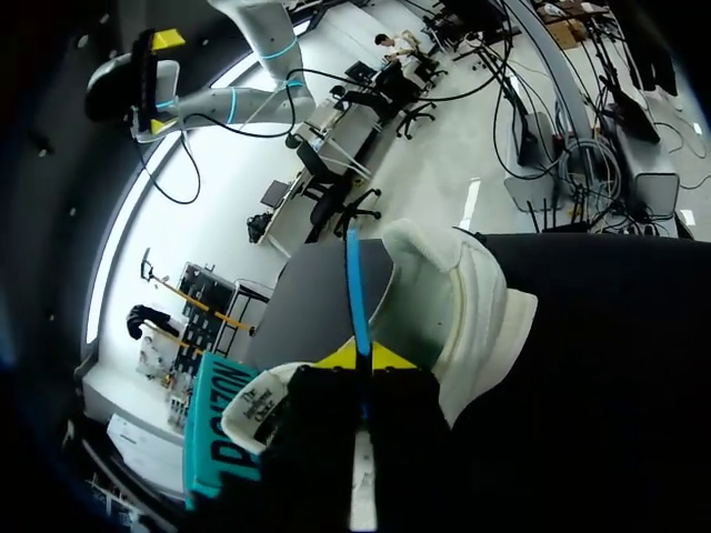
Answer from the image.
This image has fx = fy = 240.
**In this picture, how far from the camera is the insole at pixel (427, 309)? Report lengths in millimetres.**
139

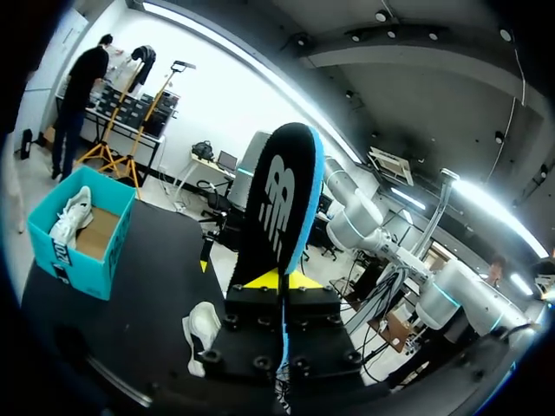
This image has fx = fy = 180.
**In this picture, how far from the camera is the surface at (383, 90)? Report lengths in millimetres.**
2612

